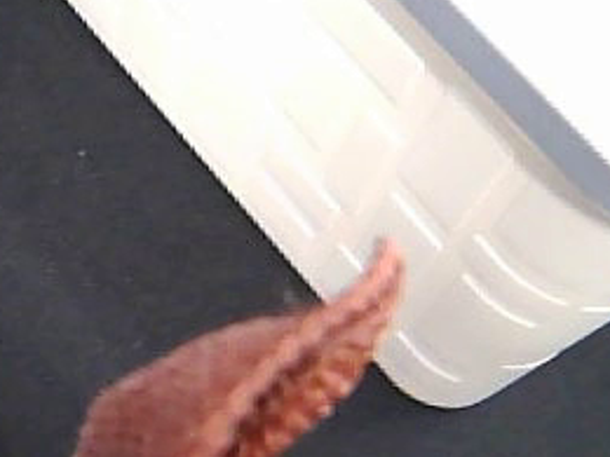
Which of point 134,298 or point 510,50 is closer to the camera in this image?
point 510,50

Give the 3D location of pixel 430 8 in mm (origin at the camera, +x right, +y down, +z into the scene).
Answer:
(39, -70, 377)

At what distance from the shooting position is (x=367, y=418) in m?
0.52

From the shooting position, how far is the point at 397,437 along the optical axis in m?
0.52

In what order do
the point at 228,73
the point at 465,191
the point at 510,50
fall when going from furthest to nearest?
the point at 228,73, the point at 465,191, the point at 510,50

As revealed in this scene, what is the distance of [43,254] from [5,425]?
8.3 centimetres

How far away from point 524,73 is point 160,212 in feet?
0.74

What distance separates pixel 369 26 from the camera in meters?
0.41

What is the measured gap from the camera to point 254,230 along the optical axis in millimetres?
547

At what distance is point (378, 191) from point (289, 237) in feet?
0.28

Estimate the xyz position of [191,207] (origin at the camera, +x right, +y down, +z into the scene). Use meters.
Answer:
(-0.054, -0.010, 0.545)

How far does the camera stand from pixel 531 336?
17.59 inches

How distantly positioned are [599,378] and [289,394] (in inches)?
18.60

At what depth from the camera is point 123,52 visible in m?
0.57

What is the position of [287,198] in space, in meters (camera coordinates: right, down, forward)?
(-0.008, -0.013, 0.513)

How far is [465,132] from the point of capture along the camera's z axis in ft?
1.30

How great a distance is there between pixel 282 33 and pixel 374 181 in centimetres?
6.7

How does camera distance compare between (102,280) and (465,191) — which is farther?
(102,280)

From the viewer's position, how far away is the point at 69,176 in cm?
53.5

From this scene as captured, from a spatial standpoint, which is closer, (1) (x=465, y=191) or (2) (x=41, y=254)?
(1) (x=465, y=191)

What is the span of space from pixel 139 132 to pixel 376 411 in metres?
0.17

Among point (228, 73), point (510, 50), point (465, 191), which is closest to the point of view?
point (510, 50)

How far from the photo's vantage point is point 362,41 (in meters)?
0.41
